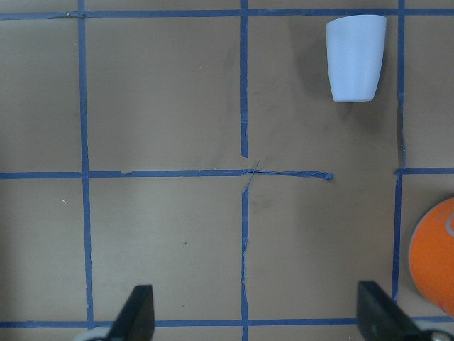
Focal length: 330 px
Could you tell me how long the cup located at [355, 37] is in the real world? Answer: Roughly 107mm
